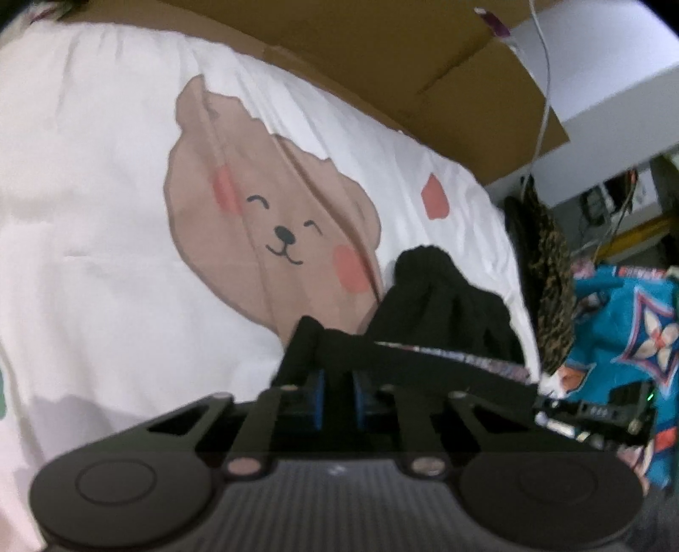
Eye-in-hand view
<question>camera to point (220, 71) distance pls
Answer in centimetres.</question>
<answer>About 18.7 cm</answer>
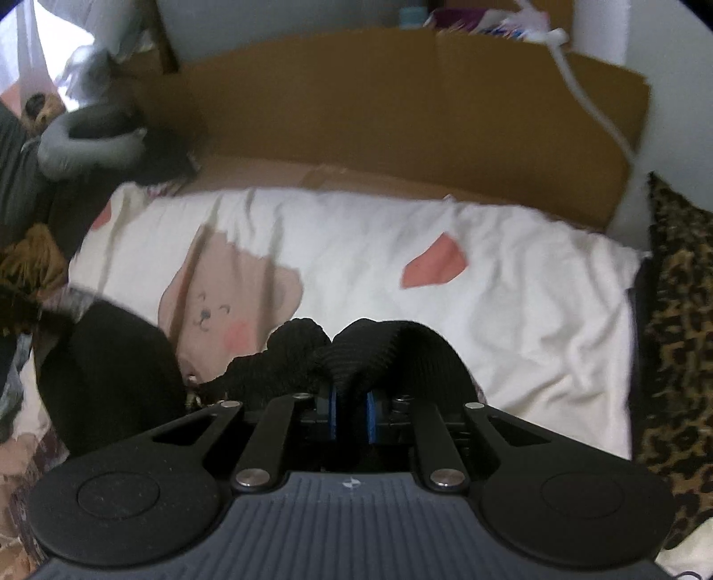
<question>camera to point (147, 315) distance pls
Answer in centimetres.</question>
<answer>About 34.8 cm</answer>
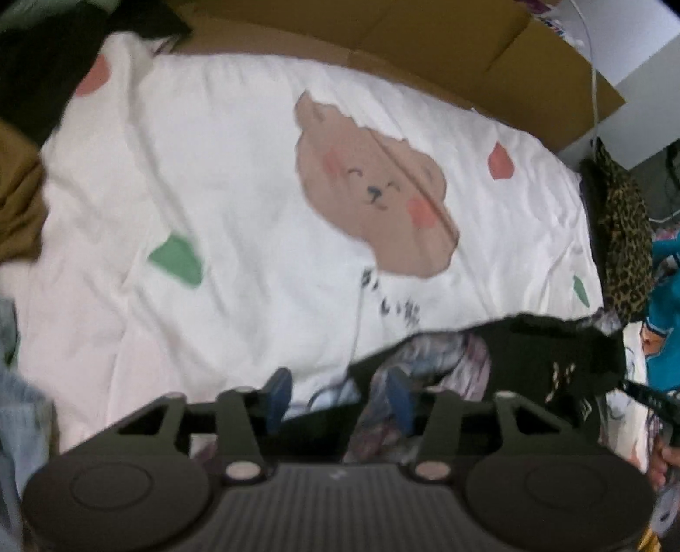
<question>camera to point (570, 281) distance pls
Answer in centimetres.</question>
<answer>About 39.9 cm</answer>
